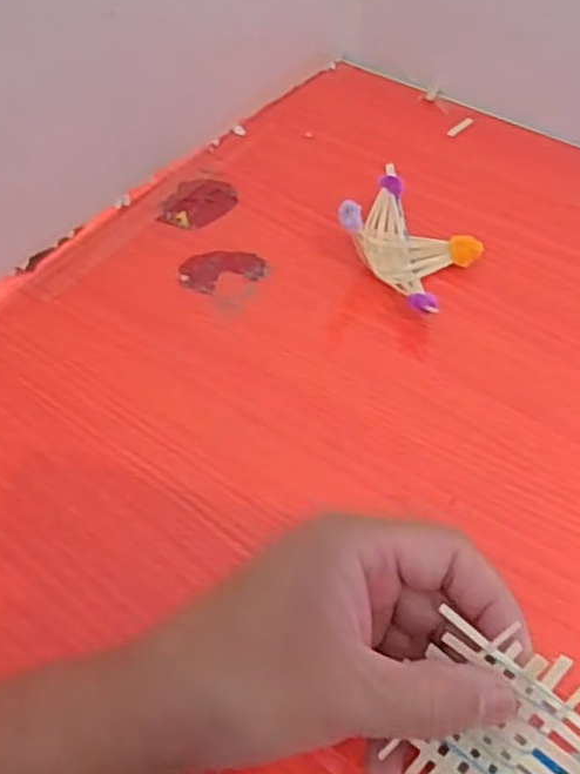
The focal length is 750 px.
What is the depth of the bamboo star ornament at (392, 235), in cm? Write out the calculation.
Endpoints: (338, 217), (438, 305)
True span ≈ 8.5 cm
Span in pixels = √((438 - 338)² + (305 - 217)²) = 133 px
Depth = focal length · true span / span in pixels = 750 · 8.5 / 133 = 47.9 cm
